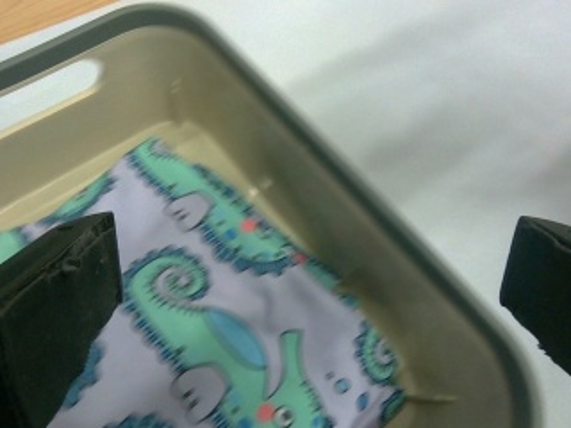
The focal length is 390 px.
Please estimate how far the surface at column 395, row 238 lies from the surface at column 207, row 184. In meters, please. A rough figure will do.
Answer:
0.10 meters
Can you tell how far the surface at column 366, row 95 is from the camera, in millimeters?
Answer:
310 millimeters
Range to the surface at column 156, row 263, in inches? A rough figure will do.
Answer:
7 inches
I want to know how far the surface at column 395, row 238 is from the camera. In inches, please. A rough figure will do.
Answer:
7 inches
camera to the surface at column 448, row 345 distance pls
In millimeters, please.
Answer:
175 millimeters
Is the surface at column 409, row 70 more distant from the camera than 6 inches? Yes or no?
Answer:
yes
